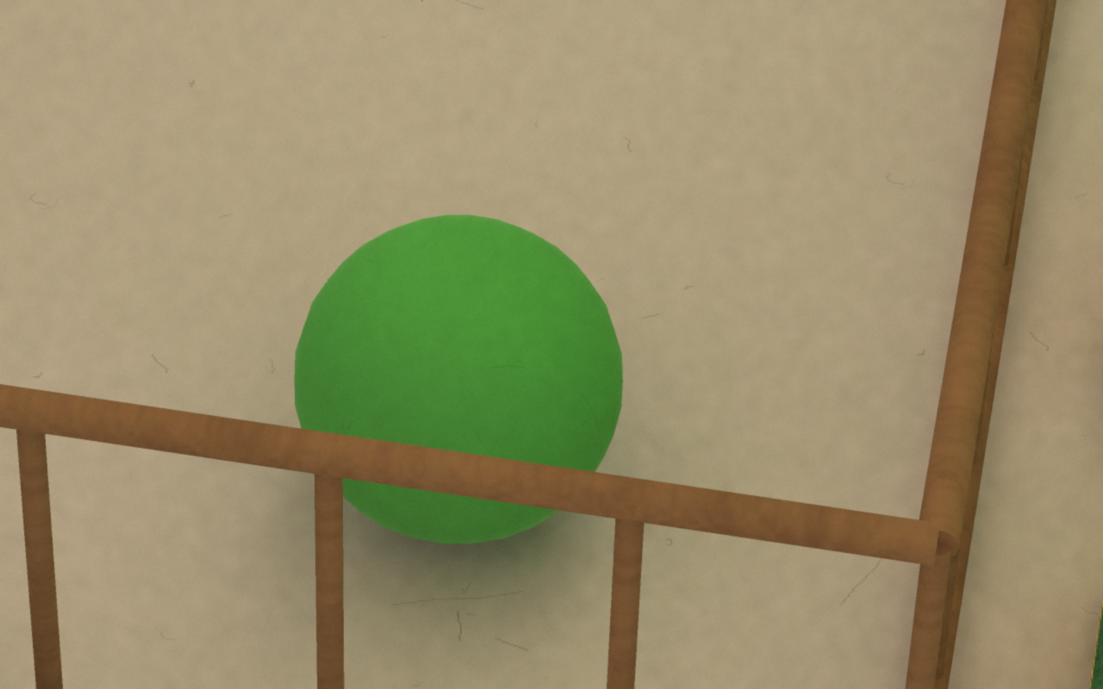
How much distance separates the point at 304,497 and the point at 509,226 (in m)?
0.064

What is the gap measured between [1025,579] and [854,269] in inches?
3.09

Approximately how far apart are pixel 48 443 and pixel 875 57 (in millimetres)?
182

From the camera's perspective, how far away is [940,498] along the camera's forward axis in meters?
0.779

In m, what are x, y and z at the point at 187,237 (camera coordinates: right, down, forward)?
(-0.067, -0.020, 0.950)

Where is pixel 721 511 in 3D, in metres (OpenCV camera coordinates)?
(0.026, 0.025, 0.777)

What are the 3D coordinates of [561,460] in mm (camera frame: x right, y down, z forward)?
(2, 20, 872)

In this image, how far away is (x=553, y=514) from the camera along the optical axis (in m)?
0.889

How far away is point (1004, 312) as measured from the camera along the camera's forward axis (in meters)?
0.934

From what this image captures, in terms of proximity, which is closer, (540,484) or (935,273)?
(540,484)

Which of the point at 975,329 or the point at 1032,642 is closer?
the point at 975,329

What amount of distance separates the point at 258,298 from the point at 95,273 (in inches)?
1.20

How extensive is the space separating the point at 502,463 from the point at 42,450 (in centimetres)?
7.2

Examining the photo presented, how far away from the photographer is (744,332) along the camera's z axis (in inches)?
36.92

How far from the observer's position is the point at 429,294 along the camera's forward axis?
0.865 m

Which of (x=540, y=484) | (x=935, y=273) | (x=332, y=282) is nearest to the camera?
(x=540, y=484)

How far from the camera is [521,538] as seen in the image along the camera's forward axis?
0.903 metres

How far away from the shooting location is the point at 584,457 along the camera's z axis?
2.878ft

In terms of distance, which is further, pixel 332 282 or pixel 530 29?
pixel 530 29

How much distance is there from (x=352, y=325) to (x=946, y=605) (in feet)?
0.361

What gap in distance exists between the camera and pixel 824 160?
96.8cm

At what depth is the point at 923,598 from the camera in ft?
2.571

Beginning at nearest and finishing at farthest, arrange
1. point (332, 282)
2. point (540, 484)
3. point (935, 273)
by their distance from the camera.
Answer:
point (540, 484), point (332, 282), point (935, 273)
